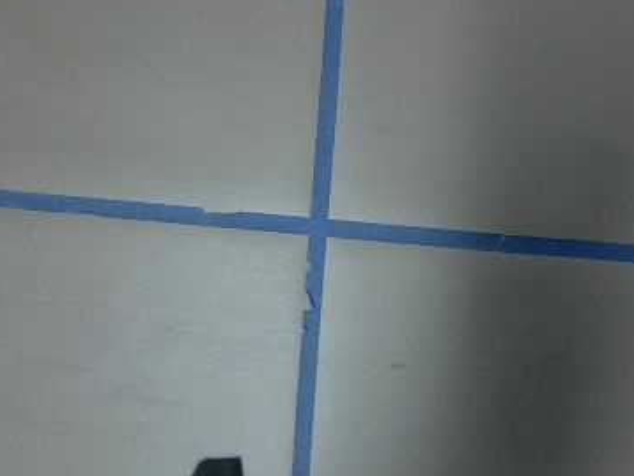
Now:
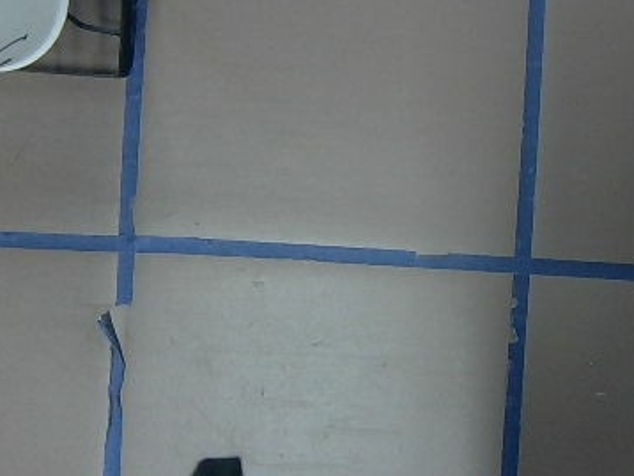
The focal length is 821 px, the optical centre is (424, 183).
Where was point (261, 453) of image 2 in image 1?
[40, 420]
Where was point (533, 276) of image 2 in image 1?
[330, 239]
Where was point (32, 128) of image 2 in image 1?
out of view
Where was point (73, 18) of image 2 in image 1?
out of view
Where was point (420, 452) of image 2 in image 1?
[207, 423]
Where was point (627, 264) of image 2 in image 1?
[433, 229]
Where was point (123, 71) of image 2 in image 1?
out of view
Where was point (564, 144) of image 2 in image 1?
[366, 95]
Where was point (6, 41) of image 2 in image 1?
out of view
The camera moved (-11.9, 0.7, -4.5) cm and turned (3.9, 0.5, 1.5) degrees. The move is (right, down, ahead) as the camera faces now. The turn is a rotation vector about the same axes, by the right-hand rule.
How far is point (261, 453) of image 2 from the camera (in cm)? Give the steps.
Same point in image 1: (40, 420)
Lens distortion: small
Without the rotation = (40, 420) rotated by (-3.9, -0.5, -1.5) degrees = (30, 493)
Shift in x = 30 − 261 = -231 px
Pixels from centre = 30 − 424 = -394 px
Depth = (focal length × move right − pixels from centre × move ahead) ÷ shift = (821 × (-11.9) − (-394) × (-4.5)) ÷ (-231) = (-9769.9 − 1773) ÷ (-231) = -11542.9 ÷ (-231) = 50.0 cm
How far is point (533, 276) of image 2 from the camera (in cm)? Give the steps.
Same point in image 1: (330, 239)
Lens distortion: small
Without the rotation = (330, 239) rotated by (-3.9, -0.5, -1.5) degrees = (324, 298)
Shift in x = 324 − 533 = -209 px
Pixels from centre = 324 − 424 = -100 px
Depth = (focal length × move right − pixels from centre × move ahead) ÷ shift = (821 × (-11.9) − (-100) × (-4.5)) ÷ (-209) = (-9769.9 − 450) ÷ (-209) = -10219.9 ÷ (-209) = 48.9 cm
